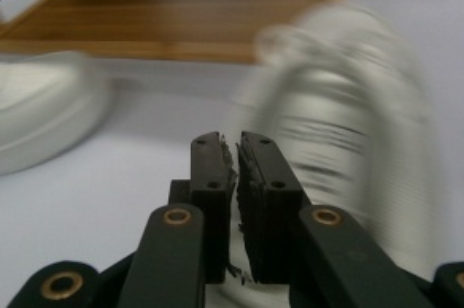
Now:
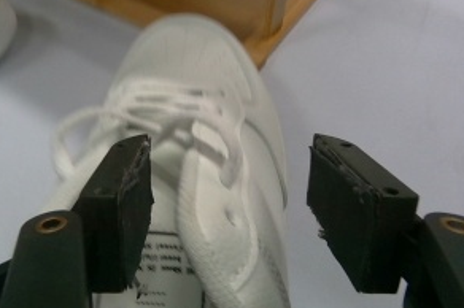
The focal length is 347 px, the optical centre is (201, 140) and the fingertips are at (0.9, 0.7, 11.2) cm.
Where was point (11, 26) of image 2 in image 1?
[106, 89]
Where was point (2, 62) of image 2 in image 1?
[107, 119]
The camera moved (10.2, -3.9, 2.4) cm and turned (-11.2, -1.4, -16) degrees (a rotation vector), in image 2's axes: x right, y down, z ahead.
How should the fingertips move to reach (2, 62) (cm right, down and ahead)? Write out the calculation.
Match in image 1: (107, 119)
Lens distortion: small
Corrected for the turn = (107, 119) rotated by (11.2, 1.4, 16) degrees = (132, 25)
Parallax in x = 132 - 2 = 130 px
Pixels from centre = 132 - 201 = -69 px
Depth = (focal length * move right - pixels from centre * move ahead) / parallax = (347 * 10.2 - (-69) * 2.4) / 130 = (3539.4 - (-165.6)) / 130 = 3705 / 130 = 28.5 cm
Right of the camera: about -16.5 cm
Down from the camera: about -6.5 cm
From the fingertips = (right, down, depth) - fingertips = (-16.5, -6.5, 28.5) - (0.9, 0.7, 11.2) = (-17.4, -7.2, 17.3) cm
Between the fingers? no
